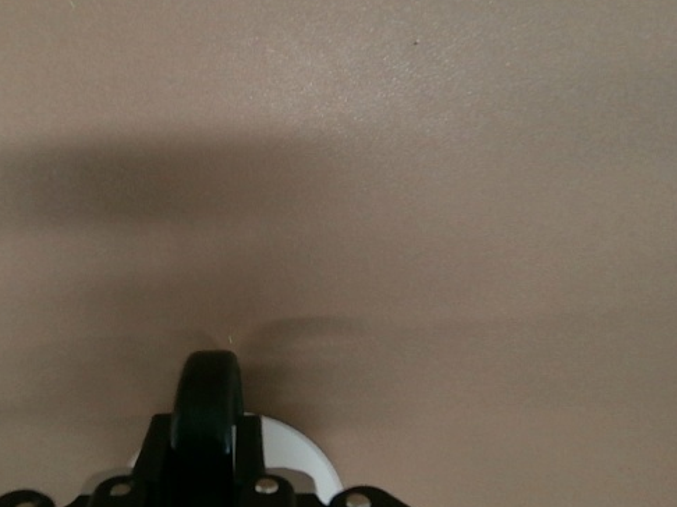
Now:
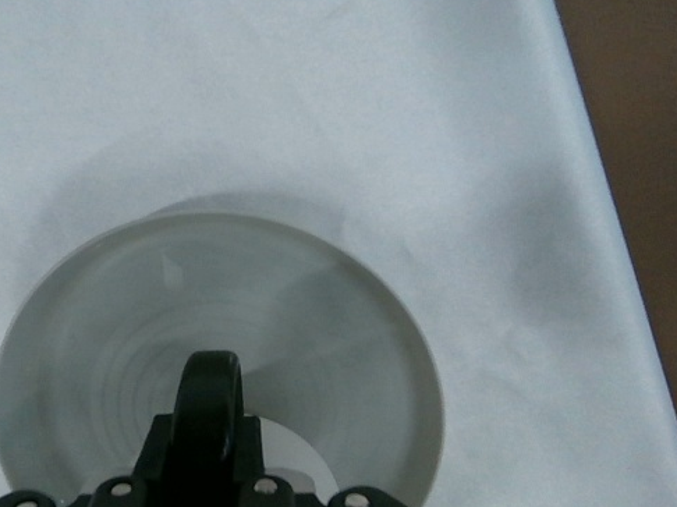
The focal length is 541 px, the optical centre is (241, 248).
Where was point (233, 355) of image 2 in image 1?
moved
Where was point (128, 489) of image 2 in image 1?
on the gripper
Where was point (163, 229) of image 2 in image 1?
out of view
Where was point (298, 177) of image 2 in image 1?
out of view
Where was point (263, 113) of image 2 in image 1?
out of view
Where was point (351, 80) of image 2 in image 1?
out of view
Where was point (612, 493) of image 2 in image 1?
out of view
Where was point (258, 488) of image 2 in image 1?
on the gripper
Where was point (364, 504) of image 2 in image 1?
on the gripper
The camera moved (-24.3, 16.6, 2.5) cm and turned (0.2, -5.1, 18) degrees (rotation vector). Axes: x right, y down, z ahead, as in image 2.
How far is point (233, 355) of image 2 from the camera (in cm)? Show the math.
In image 1: it moved, so can't triangulate
Estimated depth ≈ 17.2 cm
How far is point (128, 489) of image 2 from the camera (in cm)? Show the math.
In image 1: it moves with the camera, so can't triangulate
Estimated depth ≈ 11.7 cm
